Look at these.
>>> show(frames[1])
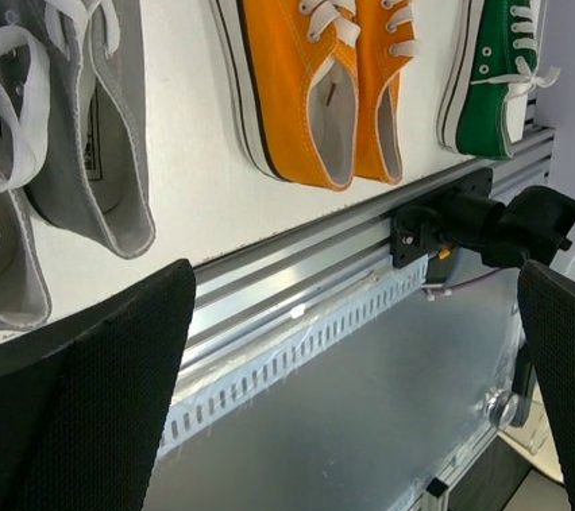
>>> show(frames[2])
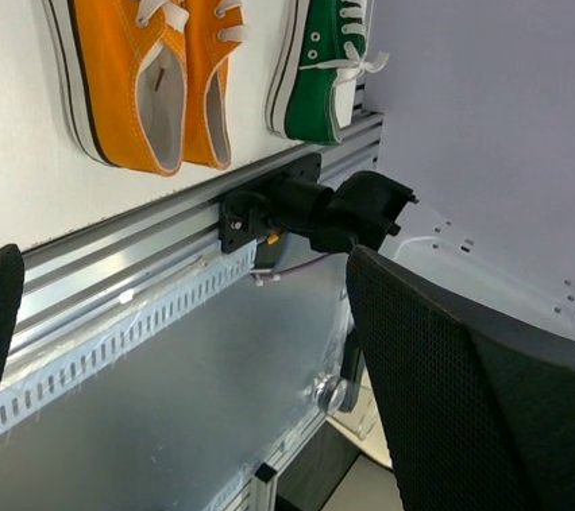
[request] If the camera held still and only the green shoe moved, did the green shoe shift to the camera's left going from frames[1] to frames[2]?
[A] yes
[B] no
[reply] [A] yes
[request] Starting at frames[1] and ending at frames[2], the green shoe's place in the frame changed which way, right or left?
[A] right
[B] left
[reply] [B] left
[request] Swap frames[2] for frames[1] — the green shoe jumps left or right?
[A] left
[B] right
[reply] [B] right
